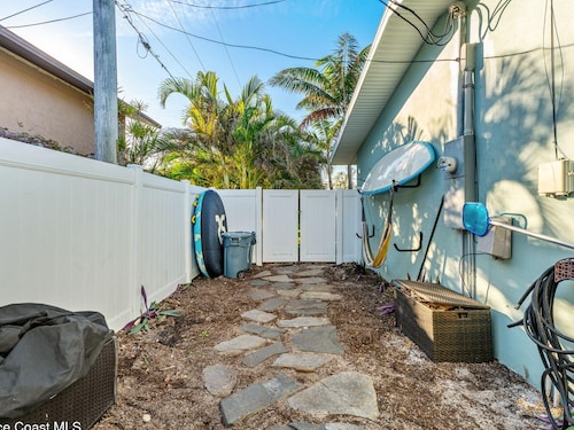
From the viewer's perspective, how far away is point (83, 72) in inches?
318

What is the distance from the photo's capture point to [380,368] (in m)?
2.67

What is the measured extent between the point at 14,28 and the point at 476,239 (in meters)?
7.69

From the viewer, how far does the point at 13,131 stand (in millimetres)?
6419

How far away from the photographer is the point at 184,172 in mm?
10117

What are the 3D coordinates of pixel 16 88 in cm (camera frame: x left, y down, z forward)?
(561, -263, 658)

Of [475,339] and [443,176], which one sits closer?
[475,339]

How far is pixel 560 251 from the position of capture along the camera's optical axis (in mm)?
2090

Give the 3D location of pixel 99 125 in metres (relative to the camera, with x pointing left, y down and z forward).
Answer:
(1.97, -0.94, 3.32)

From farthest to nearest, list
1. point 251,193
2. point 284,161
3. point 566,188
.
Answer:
1. point 284,161
2. point 251,193
3. point 566,188

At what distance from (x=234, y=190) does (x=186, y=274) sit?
105 inches

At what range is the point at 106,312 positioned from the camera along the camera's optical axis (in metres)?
2.92

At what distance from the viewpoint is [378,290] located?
5178 mm

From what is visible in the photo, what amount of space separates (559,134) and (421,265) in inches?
93.1

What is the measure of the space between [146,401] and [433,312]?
2.29 meters

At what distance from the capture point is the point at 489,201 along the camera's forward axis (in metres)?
2.77

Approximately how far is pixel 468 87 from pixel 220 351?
3.43 metres

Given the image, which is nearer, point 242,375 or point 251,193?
point 242,375

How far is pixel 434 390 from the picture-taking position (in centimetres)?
233

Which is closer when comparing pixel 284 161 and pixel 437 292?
pixel 437 292

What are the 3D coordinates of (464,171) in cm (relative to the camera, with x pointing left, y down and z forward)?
(-168, -42, 294)

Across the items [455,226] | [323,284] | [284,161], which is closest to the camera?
[455,226]

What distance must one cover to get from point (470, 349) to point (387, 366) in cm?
73
